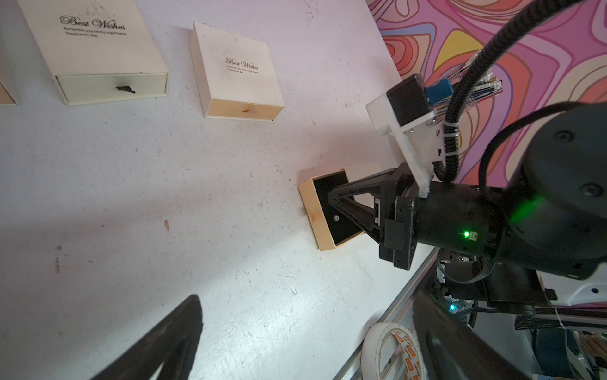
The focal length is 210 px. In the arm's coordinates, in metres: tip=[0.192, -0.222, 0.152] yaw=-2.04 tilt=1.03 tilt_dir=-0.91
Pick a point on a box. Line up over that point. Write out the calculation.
Box: pixel (237, 81)
Spot straight below the gripper: (218, 297)
Offset right in the image ≈ -0.023 m (measured in the arm's xy plane; from this camera angle, the point appears right of the landing spot)
Offset up in the image ≈ 0.211 m
Image right, in the arm's axes = (cos(yaw), sin(yaw)) = (cos(-2.04), sin(-2.04)) = (-0.452, -0.892)
Image up, in the arm's axes = (-sin(yaw), cos(yaw)) = (0.892, -0.452)
Move = offset right * image right + offset up * image up = -0.023 * (-0.452, -0.892) + 0.211 * (0.892, -0.452) = (0.199, -0.075) m
Target = tip + move = (0.192, -0.222) + (0.199, -0.075) = (0.391, -0.297) m
Length of the move = sqrt(0.199^2 + (-0.075)^2) = 0.213 m
Lined up already (within 0.02 m)? 0.213 >= 0.02, so no
